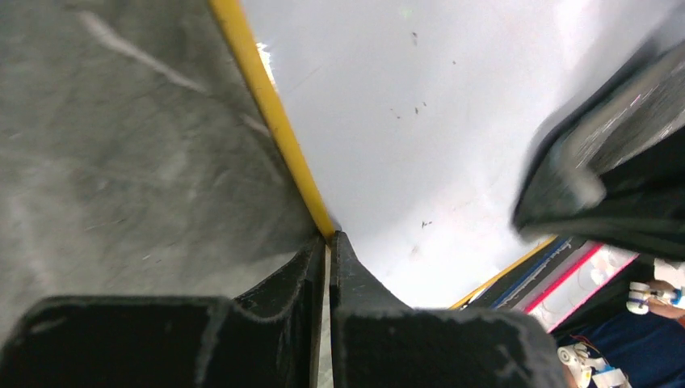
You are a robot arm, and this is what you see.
<question>how far away is the point at (301, 75) from the camera in this shot</question>
<answer>The depth is 10.2 centimetres.</answer>
<question>how far away is the point at (68, 168) from the camera in this shot</question>
<answer>The depth is 8.6 centimetres.</answer>
<question>how far away is the point at (645, 18) from the camera in this shot</question>
<answer>The depth is 16.7 centimetres.</answer>
